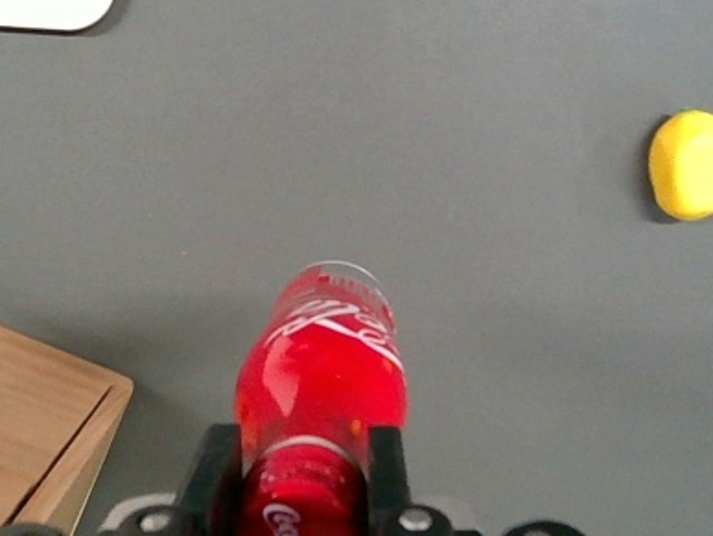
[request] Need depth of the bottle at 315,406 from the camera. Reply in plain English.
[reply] The bottle at 315,406 has a depth from the camera of 18.3 cm.
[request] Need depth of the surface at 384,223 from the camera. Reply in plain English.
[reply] The surface at 384,223 has a depth from the camera of 54.4 cm.
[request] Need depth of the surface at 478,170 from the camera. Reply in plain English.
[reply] The surface at 478,170 has a depth from the camera of 53.9 cm.
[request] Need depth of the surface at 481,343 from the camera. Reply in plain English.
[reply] The surface at 481,343 has a depth from the camera of 57.4 cm.
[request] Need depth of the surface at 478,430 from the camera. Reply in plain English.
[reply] The surface at 478,430 has a depth from the camera of 59.3 cm.
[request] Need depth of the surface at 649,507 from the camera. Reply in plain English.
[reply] The surface at 649,507 has a depth from the camera of 62.3 cm.
